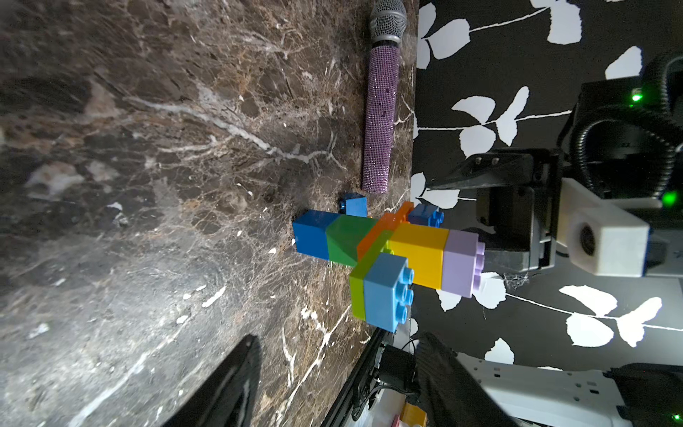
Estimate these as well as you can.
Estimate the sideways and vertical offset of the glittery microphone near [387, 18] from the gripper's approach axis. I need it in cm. right 6.7 cm; up 15.1 cm
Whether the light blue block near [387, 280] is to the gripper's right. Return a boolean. true
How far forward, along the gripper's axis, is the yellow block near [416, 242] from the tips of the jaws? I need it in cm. around 8.7 cm
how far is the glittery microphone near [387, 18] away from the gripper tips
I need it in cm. around 35.0 cm
